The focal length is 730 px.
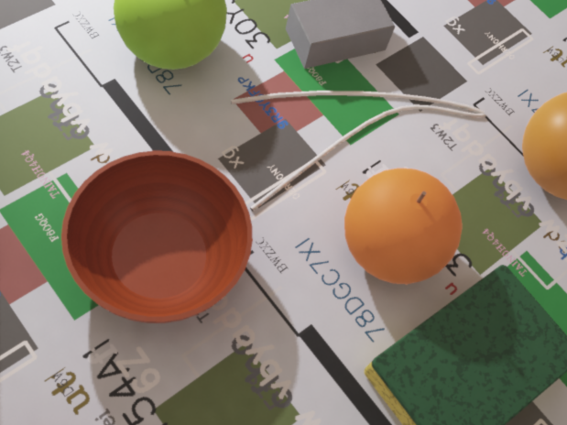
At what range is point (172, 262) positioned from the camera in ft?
1.45

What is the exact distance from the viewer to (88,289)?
39.4cm

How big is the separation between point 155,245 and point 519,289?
22.5 centimetres

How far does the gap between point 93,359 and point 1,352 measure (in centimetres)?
5.1

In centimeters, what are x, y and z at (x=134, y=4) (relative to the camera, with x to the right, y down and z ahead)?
(-9.4, -13.1, 45.8)

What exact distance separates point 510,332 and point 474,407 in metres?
0.05

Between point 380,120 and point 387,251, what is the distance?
13.5 centimetres

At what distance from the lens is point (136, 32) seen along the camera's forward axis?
1.522 ft

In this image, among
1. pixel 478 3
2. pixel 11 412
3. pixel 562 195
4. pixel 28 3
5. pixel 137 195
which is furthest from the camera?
pixel 478 3

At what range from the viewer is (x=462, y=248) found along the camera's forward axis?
0.48 m

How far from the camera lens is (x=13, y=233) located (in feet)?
1.45

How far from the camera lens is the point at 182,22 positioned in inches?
18.05

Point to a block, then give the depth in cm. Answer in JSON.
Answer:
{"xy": [338, 27], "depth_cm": 51.4}

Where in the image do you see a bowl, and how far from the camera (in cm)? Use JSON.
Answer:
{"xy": [157, 236], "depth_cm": 44.9}

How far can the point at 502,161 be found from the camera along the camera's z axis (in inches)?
20.36

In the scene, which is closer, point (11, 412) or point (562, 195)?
point (11, 412)

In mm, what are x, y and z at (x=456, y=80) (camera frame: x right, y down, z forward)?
(129, -99, 545)

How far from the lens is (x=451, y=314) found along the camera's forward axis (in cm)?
43.2

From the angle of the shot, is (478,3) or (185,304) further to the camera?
(478,3)
